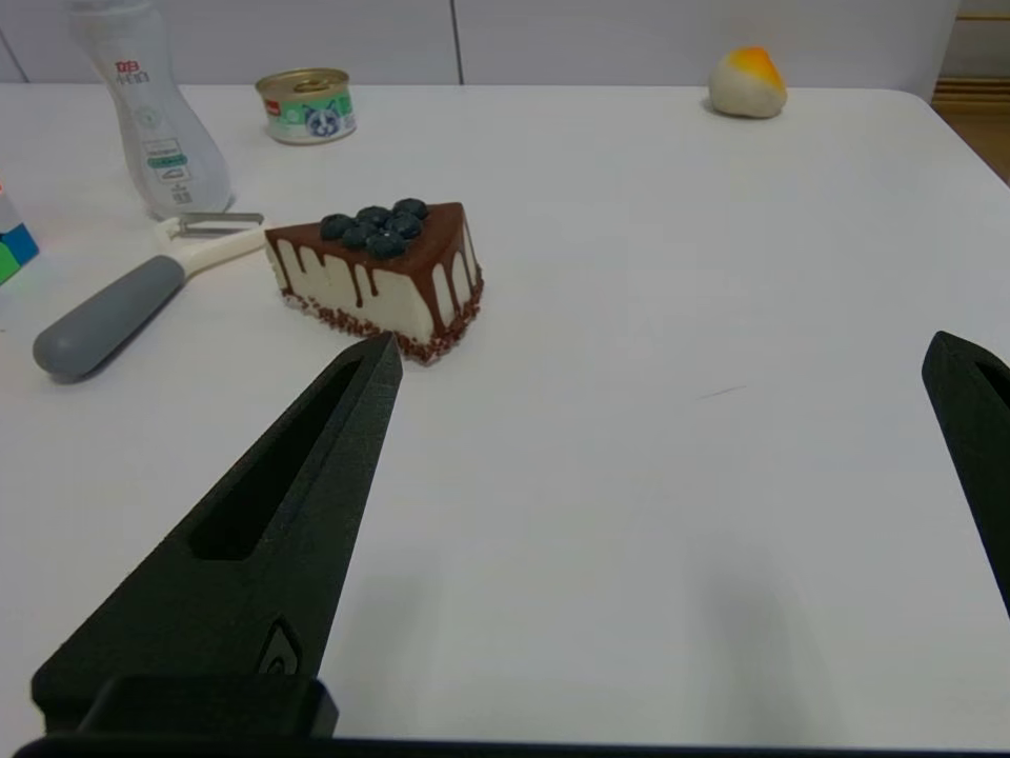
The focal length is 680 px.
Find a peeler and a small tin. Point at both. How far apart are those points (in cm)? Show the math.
Peeler: pixel (126, 302), depth ≈ 33.4 cm
Small tin: pixel (306, 104), depth ≈ 51.8 cm
Difference in the image plane ≈ 17.4 cm
Depth difference = 51.8 - 33.4 = 18.4 cm
Straight-line distance = sqrt(difference in the image plane^2 + depth difference^2) = sqrt(17.4^2 + 18.4^2) = 25.3 cm
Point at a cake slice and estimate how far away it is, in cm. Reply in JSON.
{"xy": [386, 275], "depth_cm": 29.4}
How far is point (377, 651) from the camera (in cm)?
22.0
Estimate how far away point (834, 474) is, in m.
0.275
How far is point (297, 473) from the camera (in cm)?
9.6
